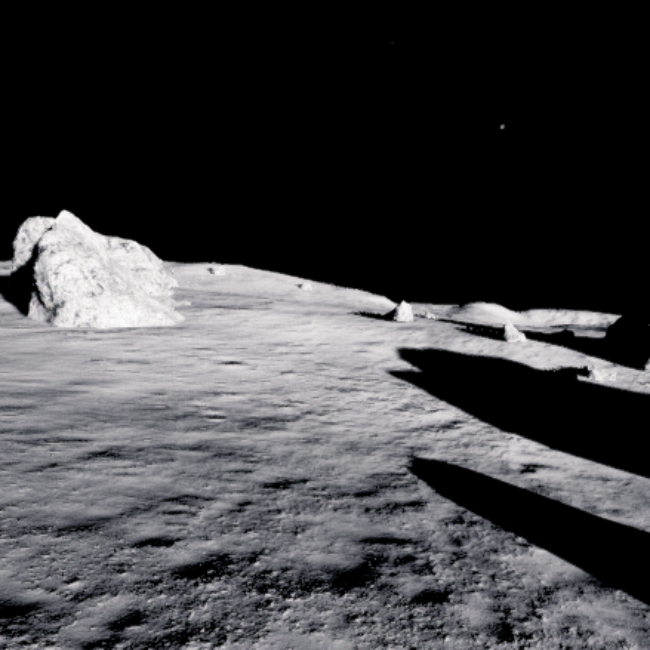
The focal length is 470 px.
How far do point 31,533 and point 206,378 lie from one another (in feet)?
47.3

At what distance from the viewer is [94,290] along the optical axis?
31073mm

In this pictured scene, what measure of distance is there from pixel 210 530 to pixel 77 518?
6.72 feet

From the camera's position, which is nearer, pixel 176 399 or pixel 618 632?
pixel 618 632

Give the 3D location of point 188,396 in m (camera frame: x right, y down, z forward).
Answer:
(-5.09, 2.73, 18.12)

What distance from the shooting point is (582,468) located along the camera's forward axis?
15.9 m

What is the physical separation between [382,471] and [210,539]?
20.7 ft

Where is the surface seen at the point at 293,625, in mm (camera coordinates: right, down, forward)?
(-352, 3512, 5434)

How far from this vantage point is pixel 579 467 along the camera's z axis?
16.0 metres

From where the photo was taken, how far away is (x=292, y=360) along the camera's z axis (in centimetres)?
2709

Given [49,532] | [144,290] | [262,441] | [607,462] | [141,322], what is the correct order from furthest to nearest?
1. [144,290]
2. [141,322]
3. [607,462]
4. [262,441]
5. [49,532]

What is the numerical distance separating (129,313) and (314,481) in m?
23.9

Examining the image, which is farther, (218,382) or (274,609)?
(218,382)

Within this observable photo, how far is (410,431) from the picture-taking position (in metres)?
17.8

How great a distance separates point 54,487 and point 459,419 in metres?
16.3

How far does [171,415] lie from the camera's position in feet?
50.1

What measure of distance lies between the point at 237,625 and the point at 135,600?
4.16 ft

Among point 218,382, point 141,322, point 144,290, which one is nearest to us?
point 218,382

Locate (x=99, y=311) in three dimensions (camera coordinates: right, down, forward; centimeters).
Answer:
(-1397, -74, 3049)

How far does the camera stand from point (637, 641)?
5973mm

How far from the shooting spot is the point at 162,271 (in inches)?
1762

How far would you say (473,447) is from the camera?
1676 centimetres

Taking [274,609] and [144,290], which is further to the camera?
[144,290]
